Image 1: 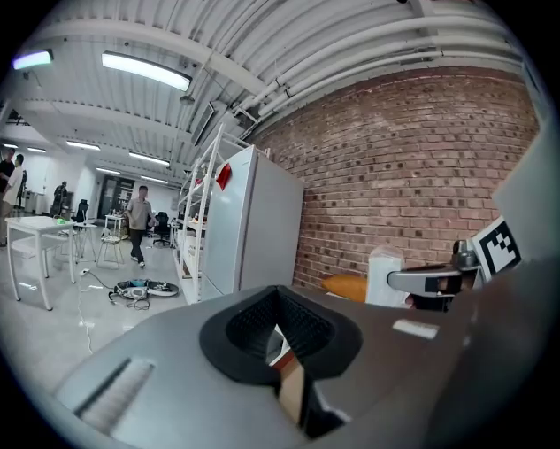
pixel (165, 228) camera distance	13 feet
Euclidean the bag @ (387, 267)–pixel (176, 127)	12 feet
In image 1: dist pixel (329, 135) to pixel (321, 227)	3 feet
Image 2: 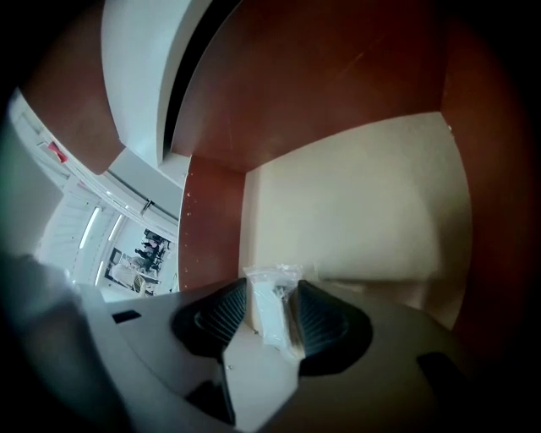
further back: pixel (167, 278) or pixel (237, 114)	pixel (167, 278)
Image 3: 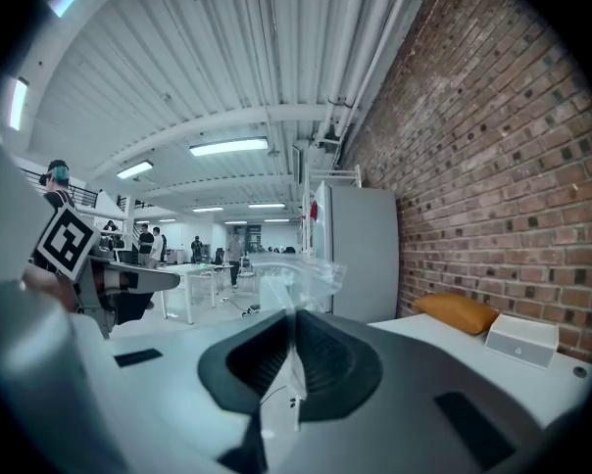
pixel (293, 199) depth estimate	14 feet
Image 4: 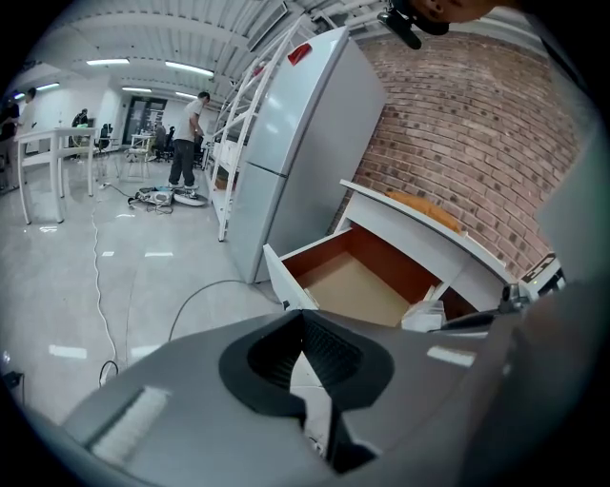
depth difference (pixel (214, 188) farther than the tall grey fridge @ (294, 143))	4 feet
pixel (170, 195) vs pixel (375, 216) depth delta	3 feet
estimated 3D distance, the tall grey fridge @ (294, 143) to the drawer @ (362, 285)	2 feet
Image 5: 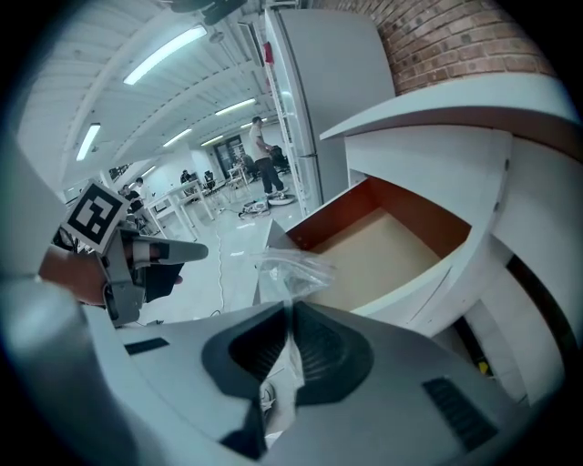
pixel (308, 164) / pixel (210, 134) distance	16 feet
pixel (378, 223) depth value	1 foot
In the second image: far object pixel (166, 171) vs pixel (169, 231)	pixel (169, 231)
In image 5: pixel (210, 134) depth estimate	12 feet
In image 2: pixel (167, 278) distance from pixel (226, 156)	11 feet
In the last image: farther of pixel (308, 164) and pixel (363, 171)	pixel (308, 164)
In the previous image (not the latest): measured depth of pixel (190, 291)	2 feet
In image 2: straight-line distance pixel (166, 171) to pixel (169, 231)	1 foot
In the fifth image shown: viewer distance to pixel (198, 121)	9 feet
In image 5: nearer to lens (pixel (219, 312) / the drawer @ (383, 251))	the drawer @ (383, 251)
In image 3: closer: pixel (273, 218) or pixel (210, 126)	pixel (210, 126)
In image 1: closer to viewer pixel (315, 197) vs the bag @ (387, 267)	the bag @ (387, 267)
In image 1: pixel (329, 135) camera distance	3 feet
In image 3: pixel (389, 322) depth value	2 feet
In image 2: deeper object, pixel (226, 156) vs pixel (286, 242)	pixel (226, 156)
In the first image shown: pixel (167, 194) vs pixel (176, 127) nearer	pixel (176, 127)
